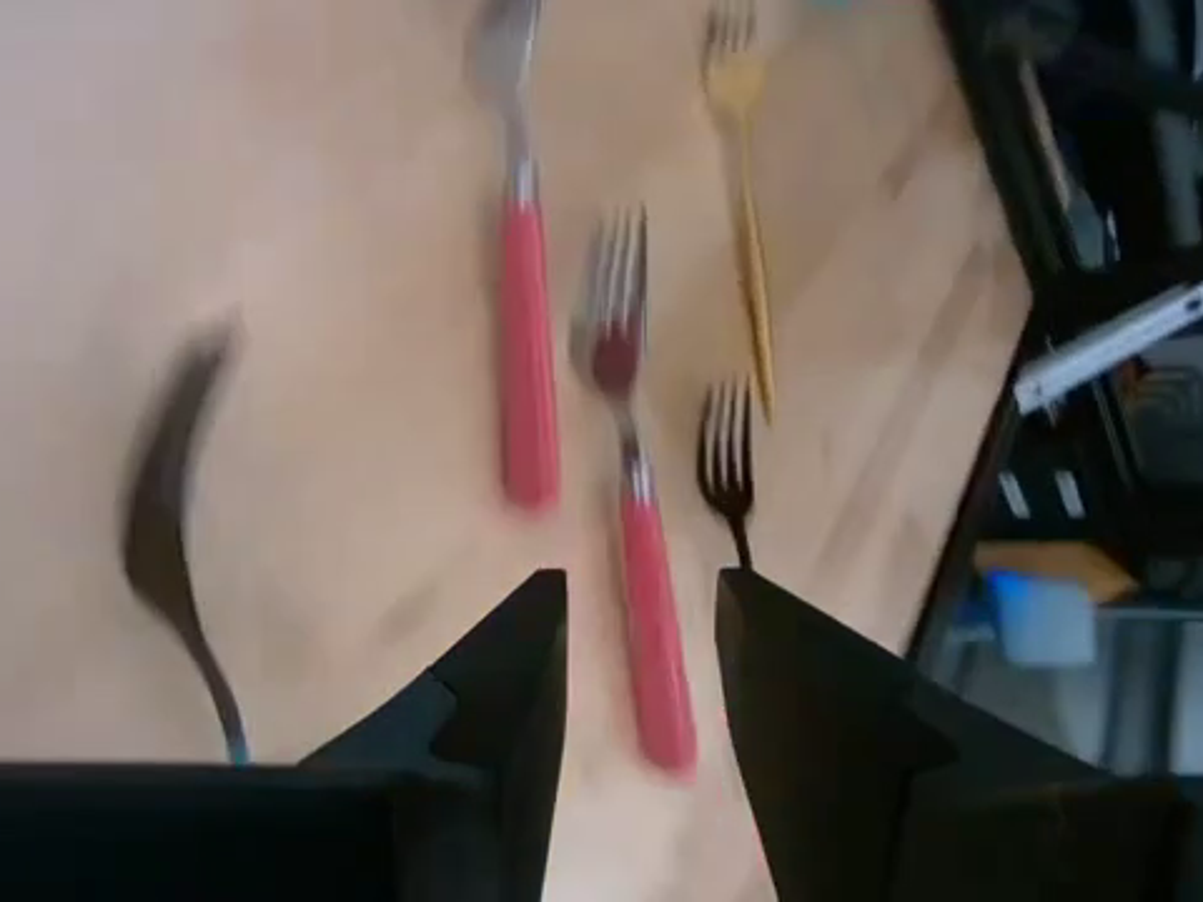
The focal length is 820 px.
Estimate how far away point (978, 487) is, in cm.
51.1
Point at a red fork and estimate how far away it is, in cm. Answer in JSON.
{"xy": [635, 565], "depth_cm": 27.3}
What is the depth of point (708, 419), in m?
0.323
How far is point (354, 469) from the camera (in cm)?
21.4
